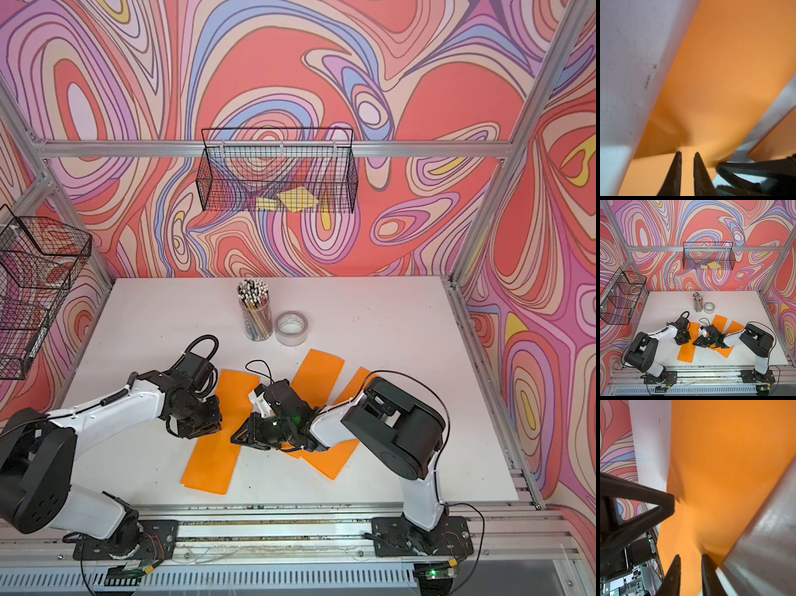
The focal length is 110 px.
TCP aim correction toward the paper at (724, 76): 29 millimetres right, 63 millimetres up
